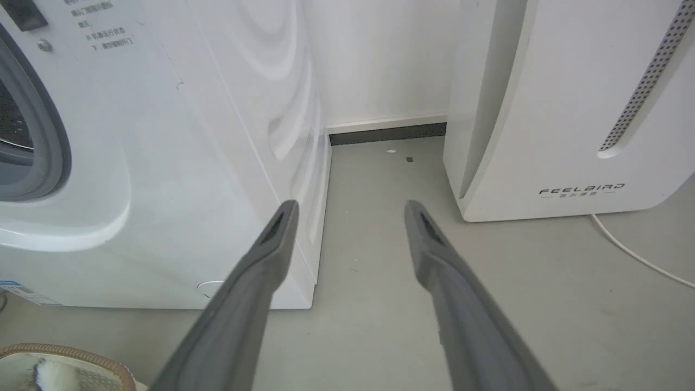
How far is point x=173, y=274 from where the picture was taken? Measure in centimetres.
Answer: Roughly 37.8 centimetres from the viewpoint.
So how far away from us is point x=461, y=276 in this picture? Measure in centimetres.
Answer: Close to 7.7 centimetres.
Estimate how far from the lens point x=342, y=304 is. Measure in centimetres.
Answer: I'd say 48.2 centimetres.
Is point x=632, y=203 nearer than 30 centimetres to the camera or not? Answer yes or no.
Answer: No.
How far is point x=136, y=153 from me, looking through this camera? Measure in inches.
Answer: 8.7 inches from the camera.
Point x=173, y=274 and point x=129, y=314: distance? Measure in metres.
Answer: ~0.267 metres
